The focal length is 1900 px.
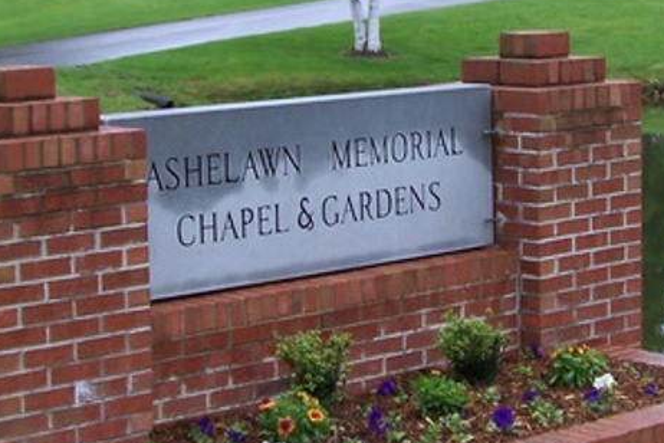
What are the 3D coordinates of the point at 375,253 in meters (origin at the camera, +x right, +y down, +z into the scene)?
(0.19, 0.14, 8.33)

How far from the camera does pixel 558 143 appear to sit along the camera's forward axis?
8.66 metres

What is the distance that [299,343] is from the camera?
24.9 ft

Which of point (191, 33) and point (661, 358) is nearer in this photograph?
point (661, 358)

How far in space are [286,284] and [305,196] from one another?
1.27 feet

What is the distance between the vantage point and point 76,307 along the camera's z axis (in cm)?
703

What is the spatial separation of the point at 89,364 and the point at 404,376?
5.55ft

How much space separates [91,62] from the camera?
1304 inches

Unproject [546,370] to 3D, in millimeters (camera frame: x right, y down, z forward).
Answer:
(960, 665, 8476)

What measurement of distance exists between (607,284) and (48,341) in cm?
310

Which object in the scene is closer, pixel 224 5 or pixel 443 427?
pixel 443 427

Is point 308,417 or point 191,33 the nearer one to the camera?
point 308,417

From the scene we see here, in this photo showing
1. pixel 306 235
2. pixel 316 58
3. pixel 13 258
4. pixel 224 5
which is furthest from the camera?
pixel 224 5

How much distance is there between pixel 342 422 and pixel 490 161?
1711mm

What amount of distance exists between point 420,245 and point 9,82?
7.72 feet

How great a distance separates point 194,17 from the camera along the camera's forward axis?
43700 millimetres

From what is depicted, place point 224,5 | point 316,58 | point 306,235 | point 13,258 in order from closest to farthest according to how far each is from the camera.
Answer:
point 13,258 < point 306,235 < point 316,58 < point 224,5

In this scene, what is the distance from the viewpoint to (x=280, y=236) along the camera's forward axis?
795cm

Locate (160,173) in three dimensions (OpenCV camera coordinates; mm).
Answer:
(-678, -190, 7505)

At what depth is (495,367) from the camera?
26.7ft

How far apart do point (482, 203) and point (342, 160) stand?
0.86 metres

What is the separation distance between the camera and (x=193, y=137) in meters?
7.61

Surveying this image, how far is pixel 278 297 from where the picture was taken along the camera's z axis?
7.76m
